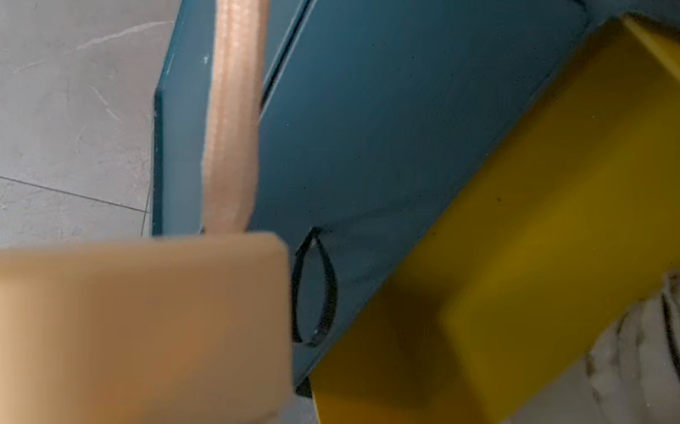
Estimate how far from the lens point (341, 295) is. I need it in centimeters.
23.5 cm
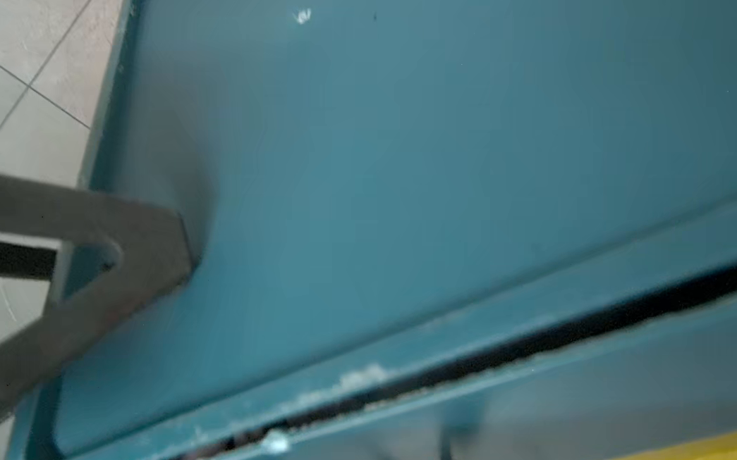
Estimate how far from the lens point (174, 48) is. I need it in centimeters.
16.2 cm
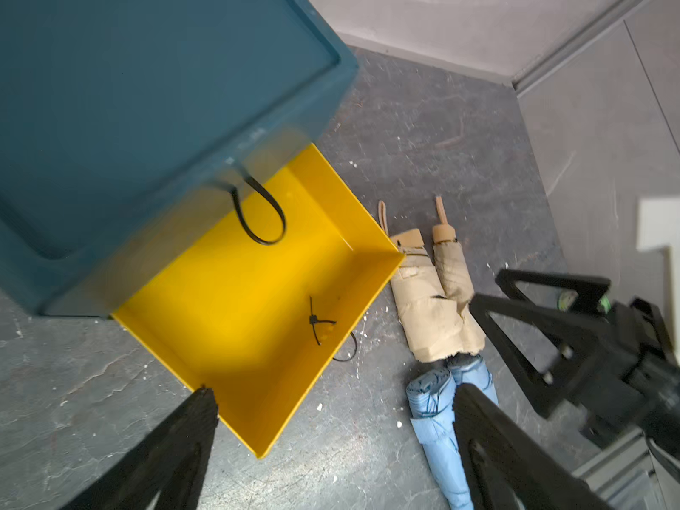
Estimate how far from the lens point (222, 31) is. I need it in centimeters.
13.6 cm
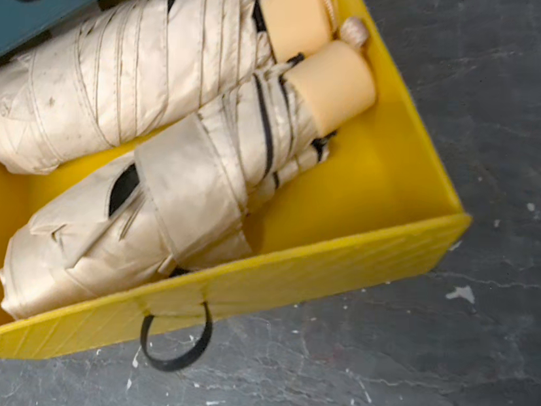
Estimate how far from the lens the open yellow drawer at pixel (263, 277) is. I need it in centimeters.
15.2 cm
